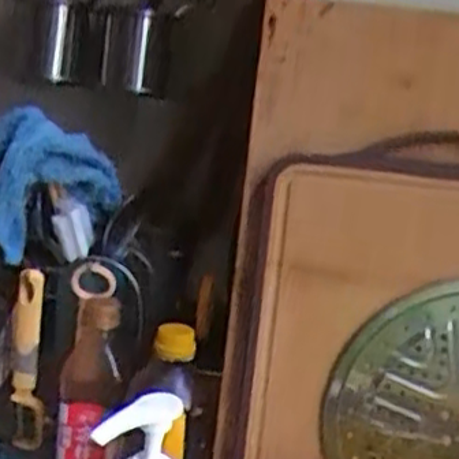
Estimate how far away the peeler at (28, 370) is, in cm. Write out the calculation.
Edges: (28, 267), (28, 450)
Physical size: about 17.9 cm
Size in pixels = 450 - 267 = 183 px
Focal length: about 820 px
Depth = focal length * physical size / size in pixels = 820 * 17.9 / 183 = 80.2 cm
